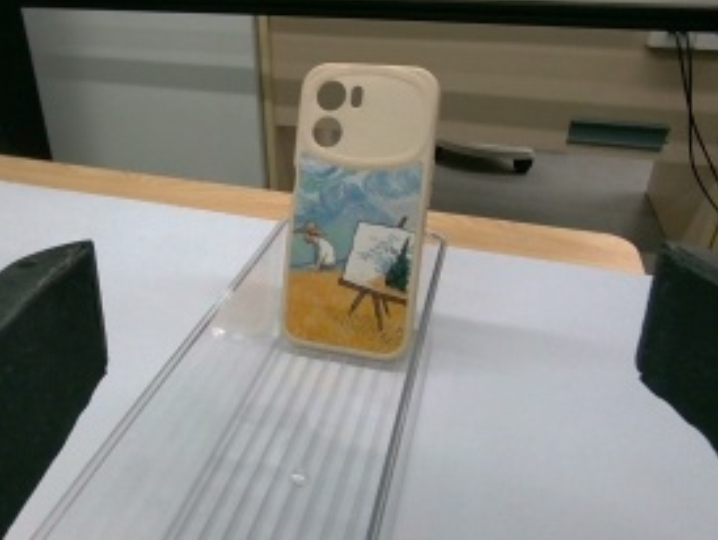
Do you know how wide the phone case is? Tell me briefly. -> The phone case is approximately 7.6 cm in width.
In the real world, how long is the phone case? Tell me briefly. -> Measured along its longest side, the phone case is about 16.3 cm.
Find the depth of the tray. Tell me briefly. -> The tray sits 28.4 cm from the camera.
